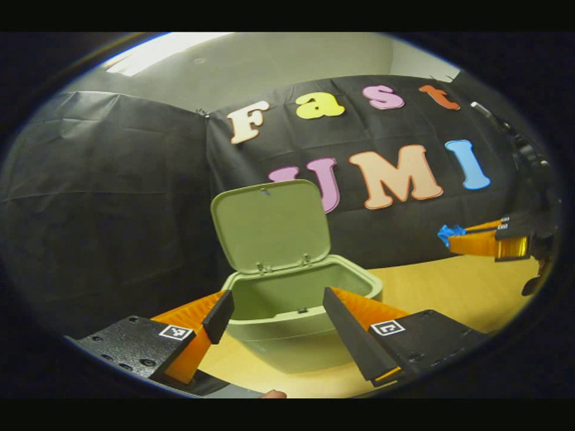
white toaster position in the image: no white toaster in this image
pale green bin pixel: (306,335)
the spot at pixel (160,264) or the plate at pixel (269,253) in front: not in this picture
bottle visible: false
